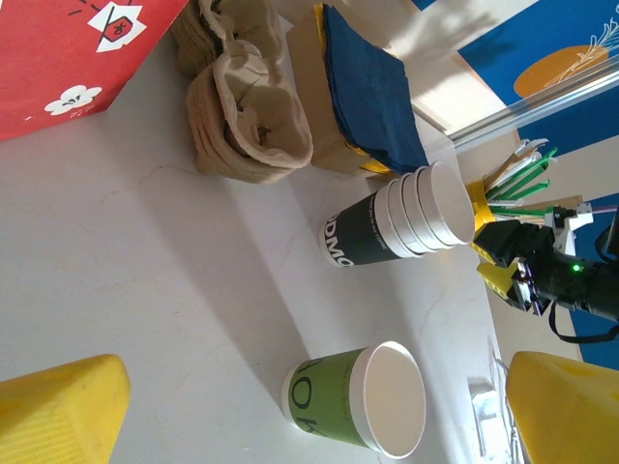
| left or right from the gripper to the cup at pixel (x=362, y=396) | right |
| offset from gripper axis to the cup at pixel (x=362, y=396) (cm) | 3.6 right and 15.9 down |
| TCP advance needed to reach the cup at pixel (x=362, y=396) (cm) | 13.0 |
